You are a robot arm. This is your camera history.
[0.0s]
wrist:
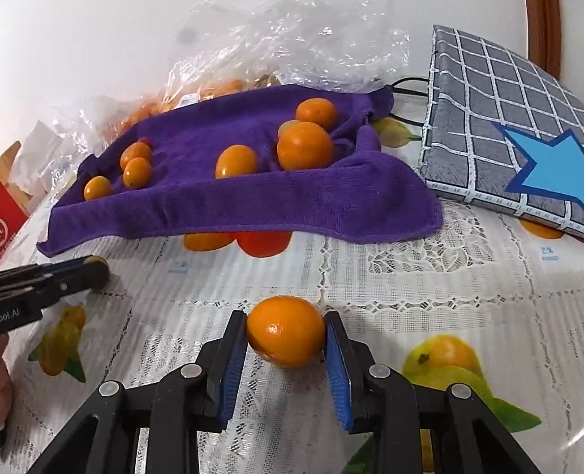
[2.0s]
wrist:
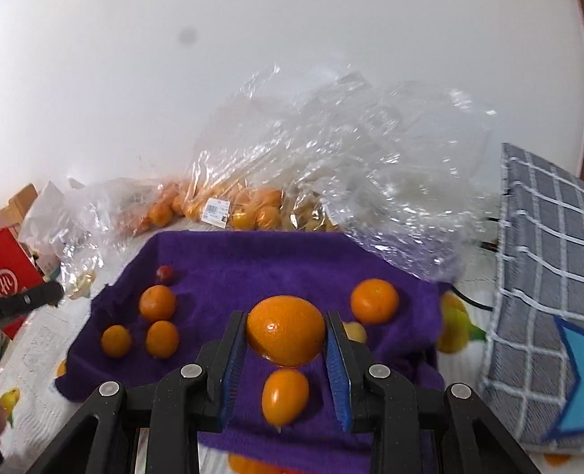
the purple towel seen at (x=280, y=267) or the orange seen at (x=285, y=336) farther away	the purple towel
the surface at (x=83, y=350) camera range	207 mm
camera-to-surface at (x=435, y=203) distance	240 mm
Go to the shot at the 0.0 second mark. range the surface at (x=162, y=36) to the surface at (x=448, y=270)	608 mm
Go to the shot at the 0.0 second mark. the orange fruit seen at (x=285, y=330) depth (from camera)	98 mm
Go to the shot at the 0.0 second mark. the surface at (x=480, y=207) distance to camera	157 mm
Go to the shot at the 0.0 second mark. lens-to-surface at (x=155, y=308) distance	154 mm
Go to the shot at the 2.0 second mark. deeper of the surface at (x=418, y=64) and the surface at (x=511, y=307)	the surface at (x=418, y=64)
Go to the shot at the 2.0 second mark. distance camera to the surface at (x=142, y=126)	457 mm
